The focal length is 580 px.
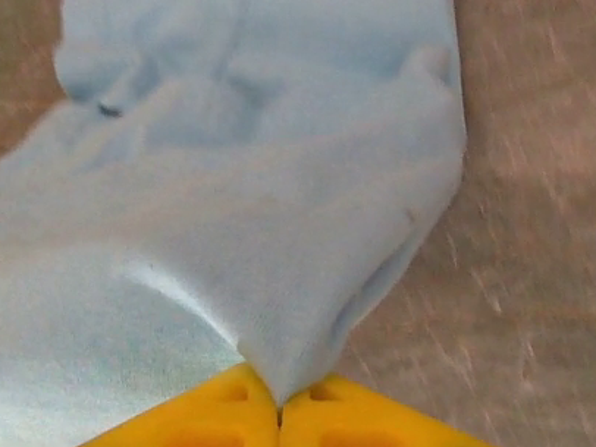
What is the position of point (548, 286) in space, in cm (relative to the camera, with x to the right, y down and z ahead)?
(9.6, 2.4, 22.4)

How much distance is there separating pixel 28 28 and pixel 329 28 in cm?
20.3

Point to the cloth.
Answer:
[248, 226]

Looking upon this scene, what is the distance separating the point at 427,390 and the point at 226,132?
13.9 centimetres

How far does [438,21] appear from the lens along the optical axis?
0.230m

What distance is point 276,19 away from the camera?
0.258m

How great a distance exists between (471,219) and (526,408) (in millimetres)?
75

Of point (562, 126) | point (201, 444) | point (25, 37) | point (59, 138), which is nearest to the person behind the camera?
point (201, 444)

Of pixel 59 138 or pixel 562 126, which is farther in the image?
pixel 59 138

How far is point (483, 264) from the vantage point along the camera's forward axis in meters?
0.234

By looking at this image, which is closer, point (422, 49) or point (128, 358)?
point (128, 358)

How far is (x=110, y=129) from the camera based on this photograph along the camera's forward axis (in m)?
0.269

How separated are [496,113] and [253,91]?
106 mm

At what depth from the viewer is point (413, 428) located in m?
0.072

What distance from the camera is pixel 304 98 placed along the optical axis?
0.248 metres

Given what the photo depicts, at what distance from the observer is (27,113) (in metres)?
0.339

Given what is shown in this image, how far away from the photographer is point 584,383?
22.0cm

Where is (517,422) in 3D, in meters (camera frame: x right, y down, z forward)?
(0.085, 0.077, 0.230)
